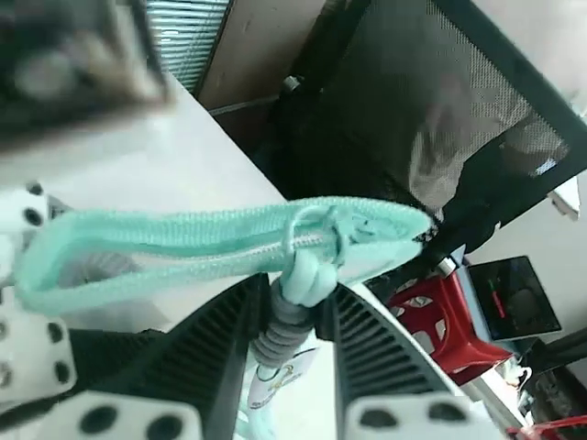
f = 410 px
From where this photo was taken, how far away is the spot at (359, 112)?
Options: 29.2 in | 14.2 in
29.2 in
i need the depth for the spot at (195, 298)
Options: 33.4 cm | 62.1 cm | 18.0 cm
33.4 cm
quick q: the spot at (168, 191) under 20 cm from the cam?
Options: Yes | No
No
